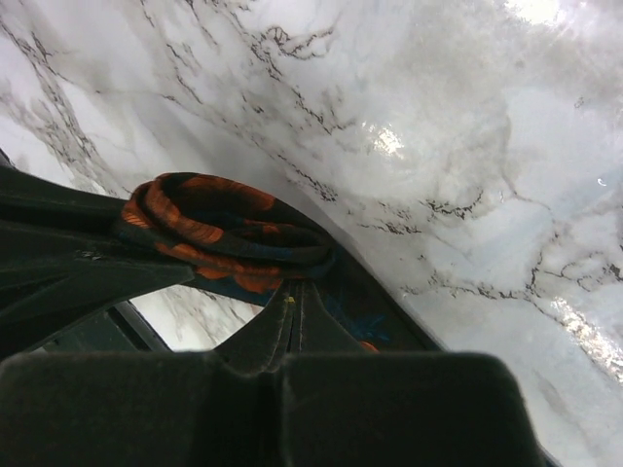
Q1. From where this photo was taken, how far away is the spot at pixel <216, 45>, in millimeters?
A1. 157

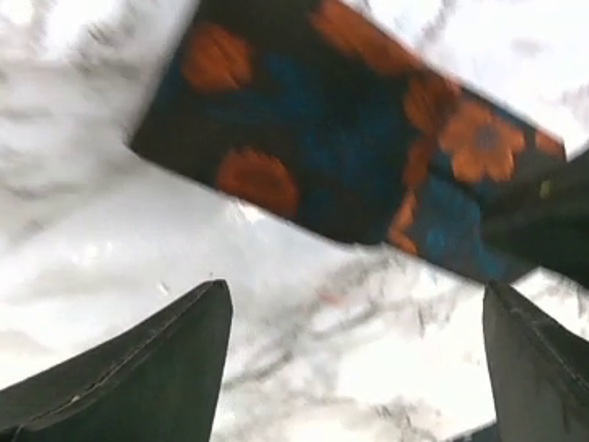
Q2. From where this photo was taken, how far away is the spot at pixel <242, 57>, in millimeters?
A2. 178

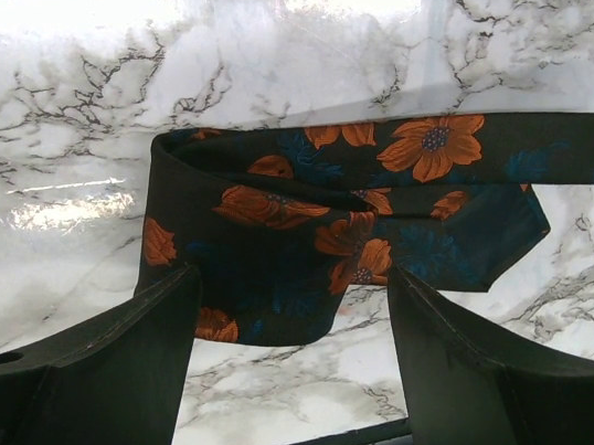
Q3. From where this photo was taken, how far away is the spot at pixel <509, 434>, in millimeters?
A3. 59

